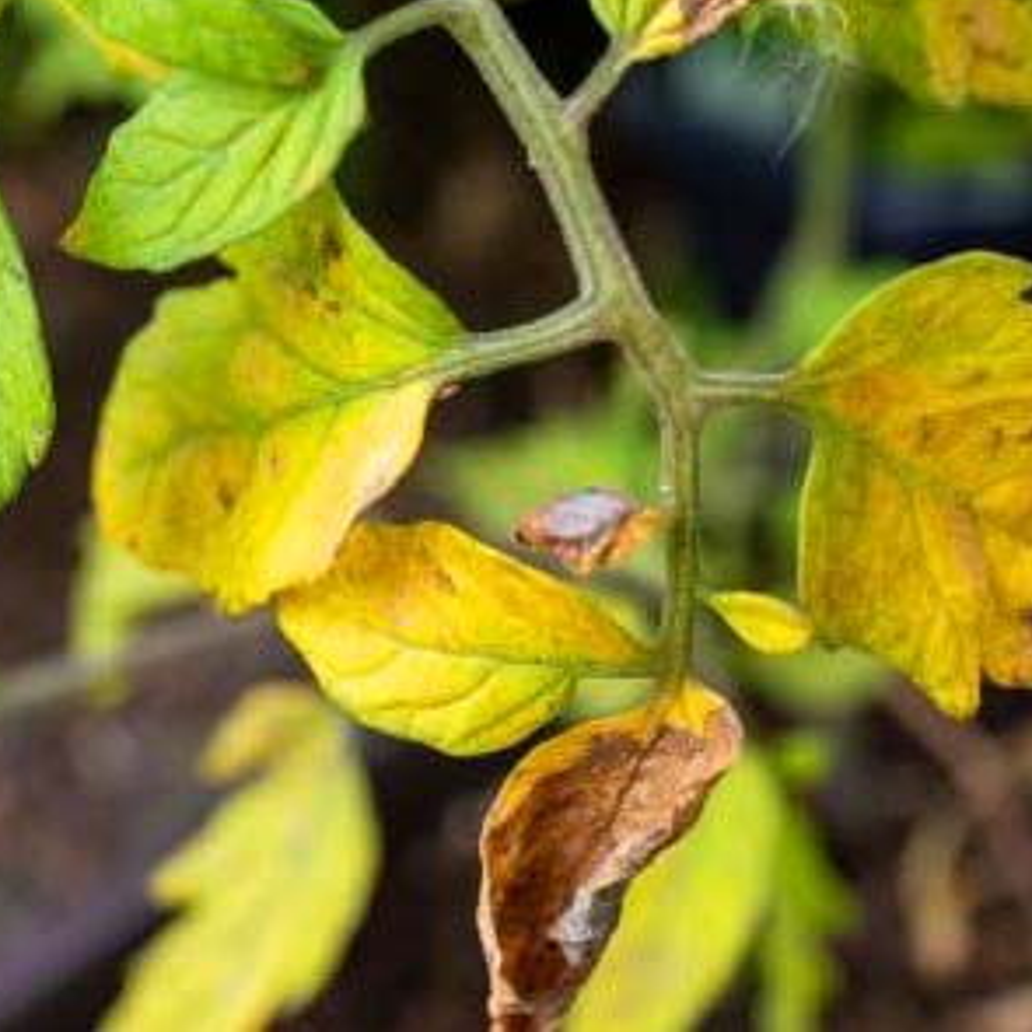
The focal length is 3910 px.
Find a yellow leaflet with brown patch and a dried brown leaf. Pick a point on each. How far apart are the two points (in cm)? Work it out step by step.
Yellow leaflet with brown patch: at (998, 488), depth ≈ 40.3 cm
Dried brown leaf: at (589, 529), depth ≈ 39.7 cm
Gap in the image plane ≈ 4.3 cm
Depth gap = 40.3 − 39.7 = 0.6 cm
Straight-line distance = √(gap in the image plane² + depth gap²) = √(4.3² + 0.6²) = 4.3 cm
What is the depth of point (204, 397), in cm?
42.6
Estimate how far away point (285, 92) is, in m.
0.40
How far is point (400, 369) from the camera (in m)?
0.41
